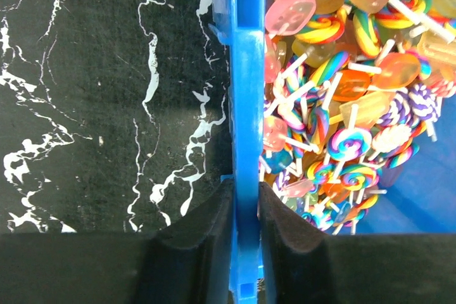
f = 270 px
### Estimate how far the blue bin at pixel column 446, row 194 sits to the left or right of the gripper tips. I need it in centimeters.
right 13.1

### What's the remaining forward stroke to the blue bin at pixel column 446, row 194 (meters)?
0.011

